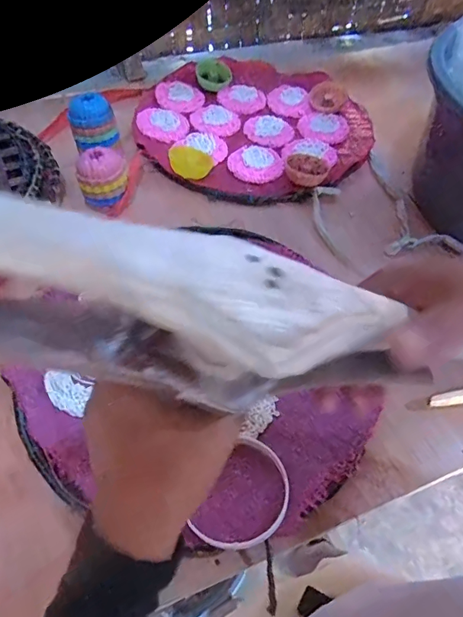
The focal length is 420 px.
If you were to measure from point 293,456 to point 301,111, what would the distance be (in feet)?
1.857

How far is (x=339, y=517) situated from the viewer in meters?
0.362

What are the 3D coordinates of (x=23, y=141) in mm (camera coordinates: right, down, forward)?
(-283, -227, 572)

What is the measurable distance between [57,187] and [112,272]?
472mm

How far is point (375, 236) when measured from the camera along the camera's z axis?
0.549 m

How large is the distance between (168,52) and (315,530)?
965mm

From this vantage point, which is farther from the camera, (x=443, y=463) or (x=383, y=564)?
(x=383, y=564)

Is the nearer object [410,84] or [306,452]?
[306,452]

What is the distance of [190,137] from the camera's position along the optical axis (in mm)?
630

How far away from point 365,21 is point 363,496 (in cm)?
104.5

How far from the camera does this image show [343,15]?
3.123 feet

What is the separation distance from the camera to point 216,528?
0.330 metres

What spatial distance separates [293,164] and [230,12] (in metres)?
0.532

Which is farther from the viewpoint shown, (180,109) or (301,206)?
(180,109)

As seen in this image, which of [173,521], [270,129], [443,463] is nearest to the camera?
[173,521]

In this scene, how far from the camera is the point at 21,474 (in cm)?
36.5

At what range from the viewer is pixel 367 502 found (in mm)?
368

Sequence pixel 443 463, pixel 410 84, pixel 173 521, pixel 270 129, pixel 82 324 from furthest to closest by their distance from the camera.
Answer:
pixel 410 84, pixel 270 129, pixel 443 463, pixel 173 521, pixel 82 324

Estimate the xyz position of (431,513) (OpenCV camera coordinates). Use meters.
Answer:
(0.568, 0.580, 1.189)

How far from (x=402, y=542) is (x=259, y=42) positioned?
133.9 cm

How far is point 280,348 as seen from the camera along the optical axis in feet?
0.527

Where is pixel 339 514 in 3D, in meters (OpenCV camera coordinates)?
(0.094, 0.178, 0.363)

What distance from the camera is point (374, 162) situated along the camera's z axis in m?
0.632
